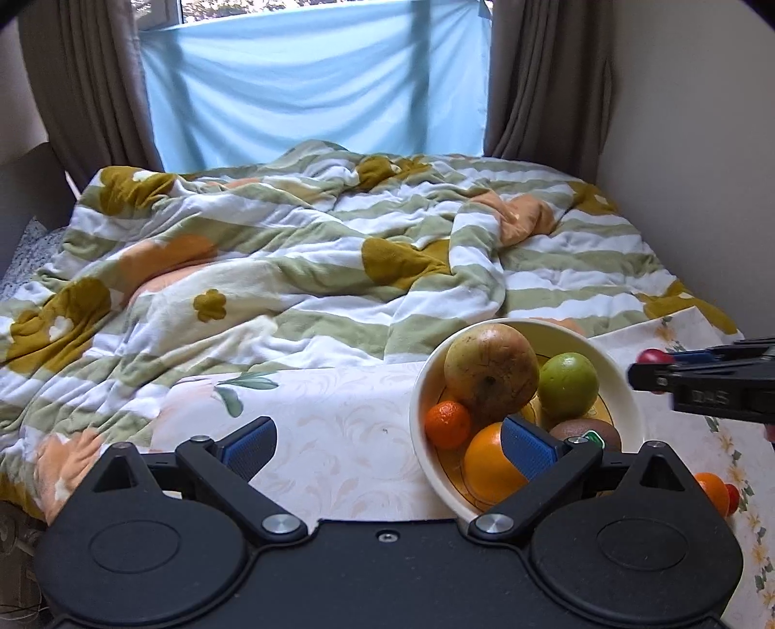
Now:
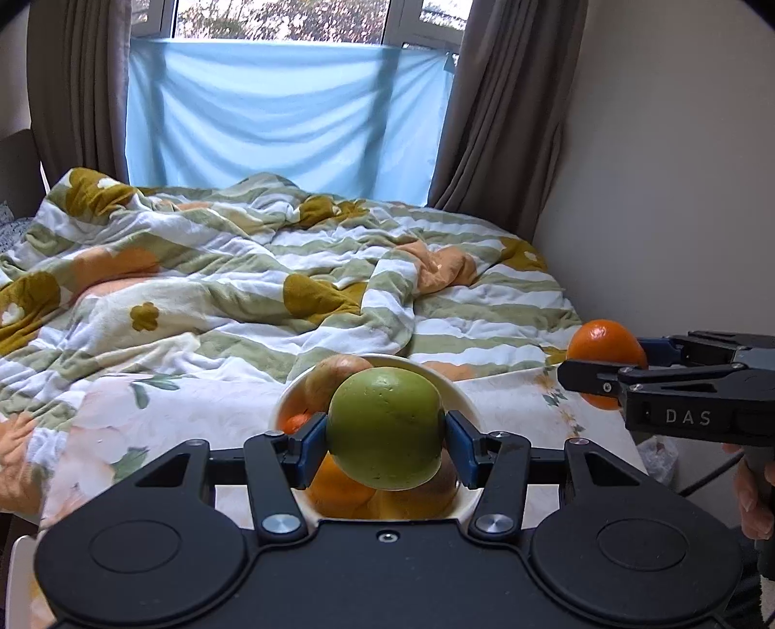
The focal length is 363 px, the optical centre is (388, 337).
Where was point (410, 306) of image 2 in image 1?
[497, 260]
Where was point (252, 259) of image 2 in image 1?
[319, 228]
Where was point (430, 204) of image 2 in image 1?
[487, 154]
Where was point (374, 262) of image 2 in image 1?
[450, 217]
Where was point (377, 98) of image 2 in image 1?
[415, 51]
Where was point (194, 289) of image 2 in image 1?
[262, 268]
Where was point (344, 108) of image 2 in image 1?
[382, 65]
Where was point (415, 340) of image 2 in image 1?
[510, 296]
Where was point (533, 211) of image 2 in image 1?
[593, 153]
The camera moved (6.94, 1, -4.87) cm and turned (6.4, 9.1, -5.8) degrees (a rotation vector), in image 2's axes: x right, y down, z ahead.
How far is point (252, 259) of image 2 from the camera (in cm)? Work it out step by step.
Same point in image 1: (319, 228)
Lens distortion: too large to triangulate
Depth by eye ≈ 76.4 cm
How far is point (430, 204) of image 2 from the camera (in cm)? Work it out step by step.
Same point in image 1: (487, 154)
Lens distortion: too large to triangulate
Depth by eye ≈ 141.1 cm
